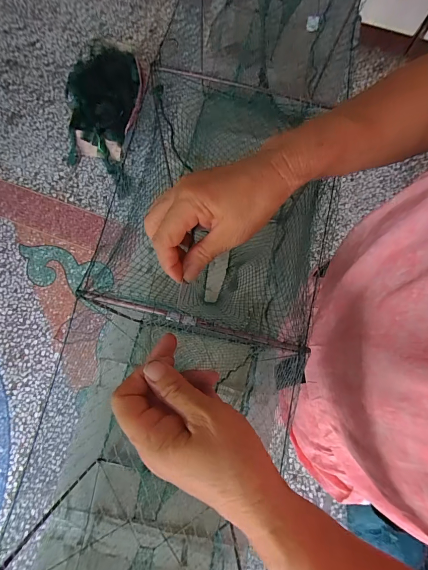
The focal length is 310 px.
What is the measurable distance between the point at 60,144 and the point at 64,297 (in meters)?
0.655

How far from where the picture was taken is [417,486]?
0.179 metres

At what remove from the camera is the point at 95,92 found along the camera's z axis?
1.194 meters

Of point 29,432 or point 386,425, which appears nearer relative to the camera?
point 386,425

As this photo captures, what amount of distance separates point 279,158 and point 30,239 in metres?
1.266

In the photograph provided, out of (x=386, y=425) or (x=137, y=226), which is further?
(x=137, y=226)

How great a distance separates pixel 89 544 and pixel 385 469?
18.38 inches

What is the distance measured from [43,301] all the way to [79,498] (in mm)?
885

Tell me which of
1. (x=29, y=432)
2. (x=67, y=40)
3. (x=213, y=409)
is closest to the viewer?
(x=213, y=409)

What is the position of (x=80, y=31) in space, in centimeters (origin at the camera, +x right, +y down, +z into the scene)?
(-60.2, -114.4, 140.0)

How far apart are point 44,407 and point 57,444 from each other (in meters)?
0.137

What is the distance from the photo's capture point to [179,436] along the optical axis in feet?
0.595

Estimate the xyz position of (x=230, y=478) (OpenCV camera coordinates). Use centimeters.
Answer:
(0.9, 10.6, 16.9)

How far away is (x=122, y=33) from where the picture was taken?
1.429 meters

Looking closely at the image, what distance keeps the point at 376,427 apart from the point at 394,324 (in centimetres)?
7.1

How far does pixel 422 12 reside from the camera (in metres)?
1.341

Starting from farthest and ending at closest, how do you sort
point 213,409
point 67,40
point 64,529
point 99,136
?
point 67,40
point 99,136
point 64,529
point 213,409

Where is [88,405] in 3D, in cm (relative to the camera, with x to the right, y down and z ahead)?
(-20.8, 20.0, 51.3)

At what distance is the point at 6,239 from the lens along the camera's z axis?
1.221 metres

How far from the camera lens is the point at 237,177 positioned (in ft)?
0.739

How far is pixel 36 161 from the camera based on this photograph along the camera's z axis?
1.283 m

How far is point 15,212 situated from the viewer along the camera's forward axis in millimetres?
1237
